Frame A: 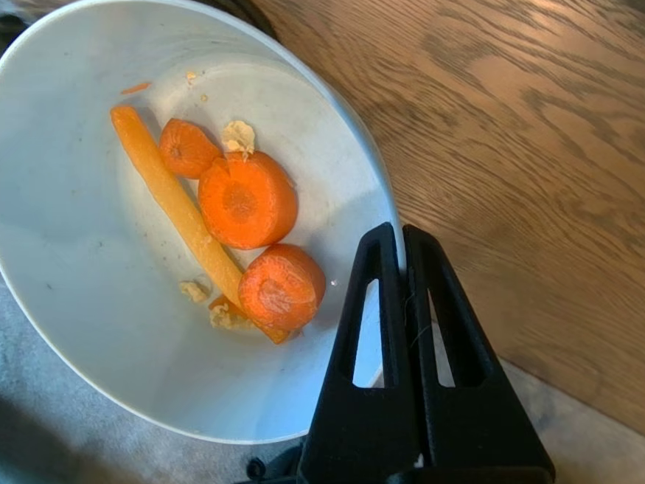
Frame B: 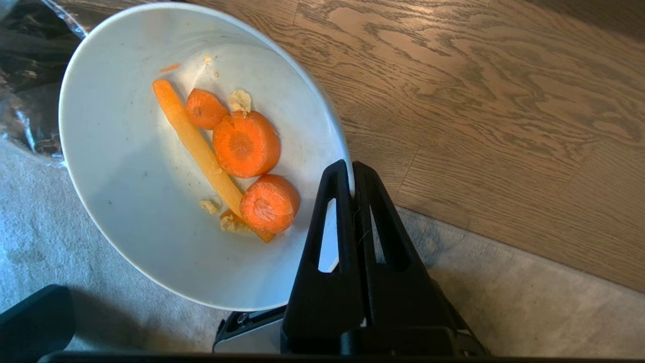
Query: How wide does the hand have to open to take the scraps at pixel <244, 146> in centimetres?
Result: 3.1 cm
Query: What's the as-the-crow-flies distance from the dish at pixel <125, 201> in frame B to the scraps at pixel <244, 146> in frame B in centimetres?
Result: 6.1 cm
